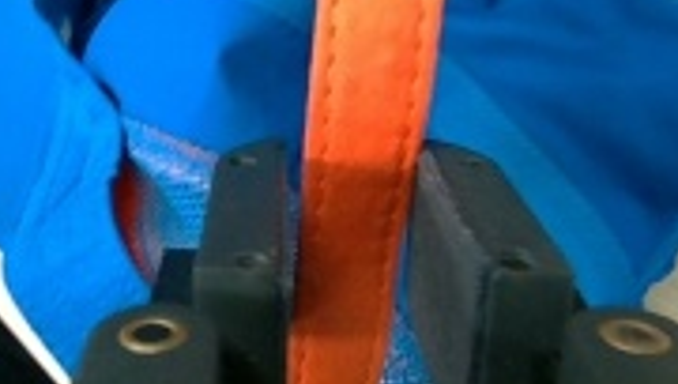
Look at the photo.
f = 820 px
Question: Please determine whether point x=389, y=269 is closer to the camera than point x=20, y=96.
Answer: yep

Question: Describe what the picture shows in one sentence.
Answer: Two dark gripper fingers sit on either side of an orange stitched strap, with bright blue fabric behind them.

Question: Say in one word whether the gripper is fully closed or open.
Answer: Open

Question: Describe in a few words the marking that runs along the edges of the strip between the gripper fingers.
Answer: lines of stitching

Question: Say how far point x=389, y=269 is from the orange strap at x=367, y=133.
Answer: 20 mm

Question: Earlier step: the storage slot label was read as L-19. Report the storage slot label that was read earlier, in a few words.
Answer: L-19

